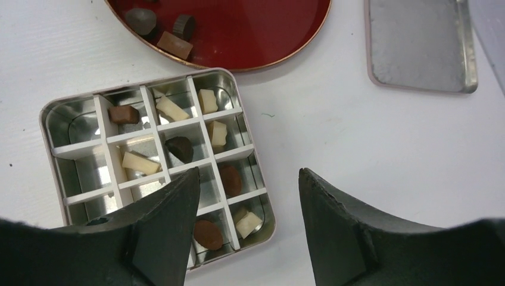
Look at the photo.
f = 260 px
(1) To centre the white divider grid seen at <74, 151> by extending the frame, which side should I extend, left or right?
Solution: Left.
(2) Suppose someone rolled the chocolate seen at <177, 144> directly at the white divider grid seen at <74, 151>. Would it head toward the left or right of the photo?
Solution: Left.
